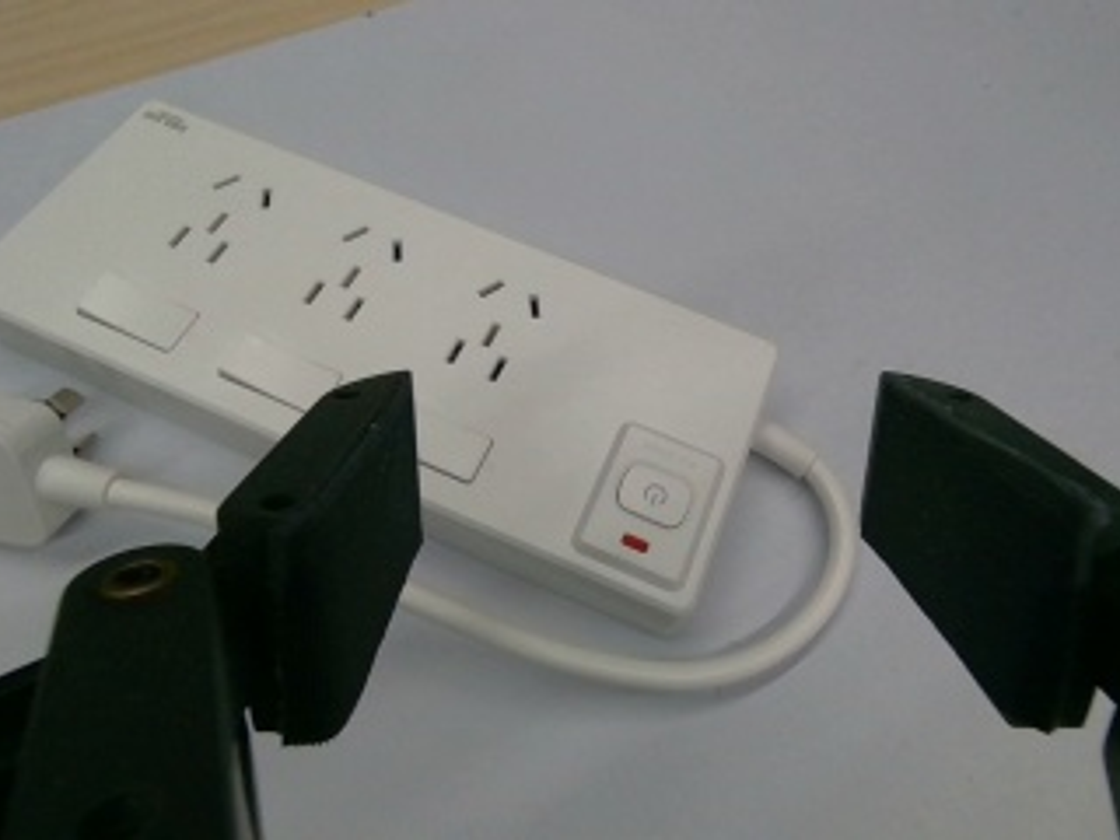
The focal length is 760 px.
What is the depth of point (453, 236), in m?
0.23
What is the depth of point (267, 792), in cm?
17.8
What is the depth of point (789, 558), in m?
0.22
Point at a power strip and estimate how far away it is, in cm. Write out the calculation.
Pixel: (215, 274)
Edge pixels: (37, 206), (729, 494)
Span in pixels = √((729 − 37)² + (494 − 206)²) = 750 px
True span ≈ 21.2 cm
Distance = focal length × true span / span in pixels = 760 × 21.2 / 750 = 21.5 cm
